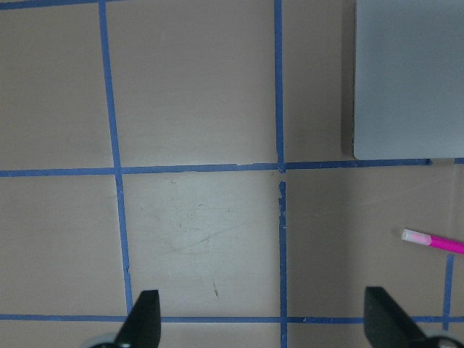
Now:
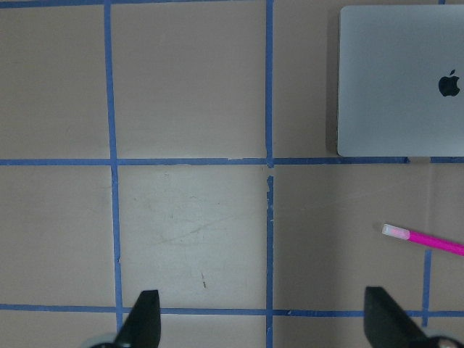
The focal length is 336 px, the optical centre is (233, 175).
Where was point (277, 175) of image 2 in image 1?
[289, 181]
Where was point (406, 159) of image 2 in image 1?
[428, 160]
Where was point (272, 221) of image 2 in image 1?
[284, 228]
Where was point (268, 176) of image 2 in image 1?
[280, 182]
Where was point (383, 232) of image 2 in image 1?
[403, 238]
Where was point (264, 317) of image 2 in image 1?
[278, 324]
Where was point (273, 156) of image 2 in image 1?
[285, 160]
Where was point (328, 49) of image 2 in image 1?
[343, 44]
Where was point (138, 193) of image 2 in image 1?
[144, 202]
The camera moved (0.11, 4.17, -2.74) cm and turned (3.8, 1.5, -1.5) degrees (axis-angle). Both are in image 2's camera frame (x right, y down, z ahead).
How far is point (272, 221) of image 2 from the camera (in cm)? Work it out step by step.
Same point in image 1: (284, 228)
Lens distortion: small
Corrected for the turn = (284, 228) rotated by (-3.8, -1.5, 1.5) degrees = (274, 252)
Disparity in y = 252 - 221 = 31 px
Pixels from centre = 252 - 175 = 77 px
Depth = (focal length · move down - pixels from centre · move ahead) / disparity = (336 · 4.17 - 77 · (-2.74)) / 31 = (1401.12 - (-210.98)) / 31 = 1612.1 / 31 = 52.0 cm
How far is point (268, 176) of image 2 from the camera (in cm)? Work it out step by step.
Same point in image 1: (280, 182)
Lens distortion: small
Corrected for the turn = (280, 182) rotated by (-3.8, -1.5, 1.5) degrees = (271, 205)
Disparity in y = 205 - 176 = 29 px
Pixels from centre = 205 - 175 = 30 px
Depth = (focal length · move down - pixels from centre · move ahead) / disparity = (336 · 4.17 - 30 · (-2.74)) / 29 = (1401.12 - (-82.2)) / 29 = 1483.32 / 29 = 51.1 cm
